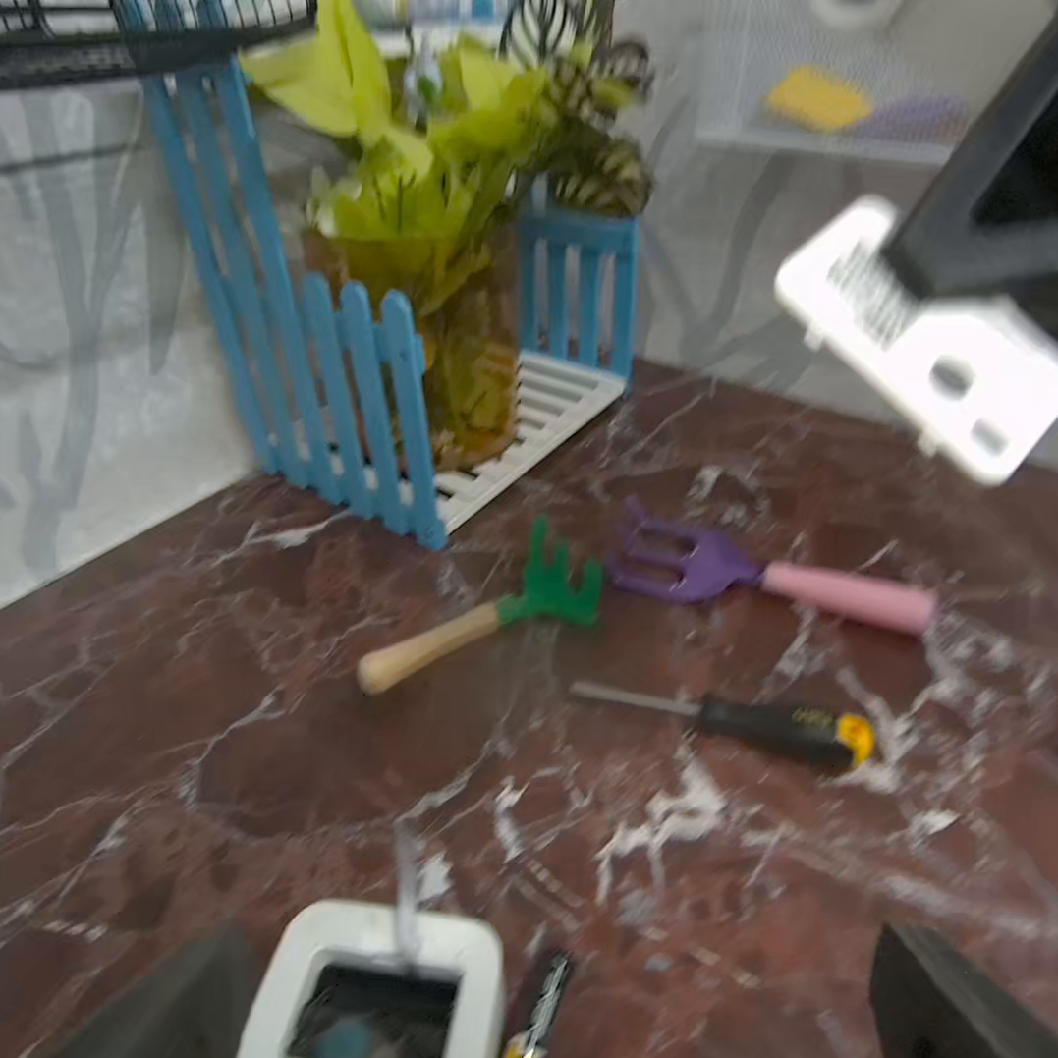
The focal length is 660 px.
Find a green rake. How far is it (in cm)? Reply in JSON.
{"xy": [561, 588], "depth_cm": 44.6}
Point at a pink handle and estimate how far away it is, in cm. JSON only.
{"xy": [852, 596], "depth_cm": 42.5}
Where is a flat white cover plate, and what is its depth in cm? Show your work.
Pixel: (934, 347)
Edges: (813, 235), (1040, 440)
Size in pixels = √((1040 - 813)² + (440 - 235)²) = 306 px
Real size ≈ 6.0 cm
Depth = focal length · real size / size in pixels = 660 · 6.0 / 306 = 12.9 cm
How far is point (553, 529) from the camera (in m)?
0.511
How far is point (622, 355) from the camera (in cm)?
66.2
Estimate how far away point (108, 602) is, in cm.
45.5
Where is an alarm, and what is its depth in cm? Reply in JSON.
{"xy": [361, 1030], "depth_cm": 23.6}
